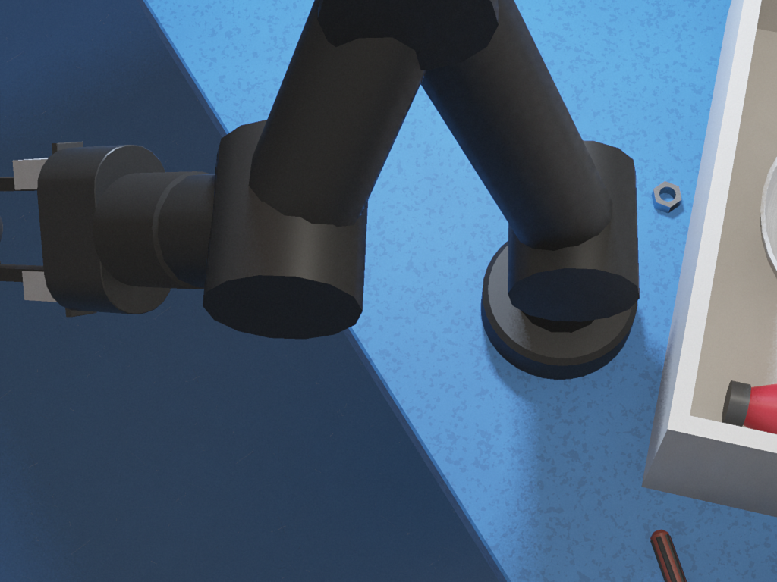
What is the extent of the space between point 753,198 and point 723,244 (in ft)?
0.151

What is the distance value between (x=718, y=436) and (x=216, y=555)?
104.5cm

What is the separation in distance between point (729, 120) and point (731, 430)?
0.222m

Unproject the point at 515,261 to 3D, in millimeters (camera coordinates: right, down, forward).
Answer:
(80, -18, 992)

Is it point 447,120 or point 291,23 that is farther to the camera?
point 291,23

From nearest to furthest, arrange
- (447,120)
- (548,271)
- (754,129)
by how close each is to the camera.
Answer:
(447,120)
(548,271)
(754,129)

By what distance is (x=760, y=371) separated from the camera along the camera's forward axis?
43.71 inches

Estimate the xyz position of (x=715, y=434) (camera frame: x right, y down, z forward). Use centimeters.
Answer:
(20.2, 8.9, 96.9)

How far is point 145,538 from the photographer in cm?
191.0

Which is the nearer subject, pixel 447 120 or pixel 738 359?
pixel 447 120

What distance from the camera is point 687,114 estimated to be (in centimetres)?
120.1

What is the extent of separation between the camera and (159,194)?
2.854 feet

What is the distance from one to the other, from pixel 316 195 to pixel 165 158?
137.1 centimetres

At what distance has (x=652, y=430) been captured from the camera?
1093mm

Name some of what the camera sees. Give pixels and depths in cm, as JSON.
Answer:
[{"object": "nut", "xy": [670, 191], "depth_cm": 116.8}]

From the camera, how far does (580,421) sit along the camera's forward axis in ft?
3.608

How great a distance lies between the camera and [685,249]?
1.145 meters

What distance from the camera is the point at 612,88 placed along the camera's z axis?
3.975 feet
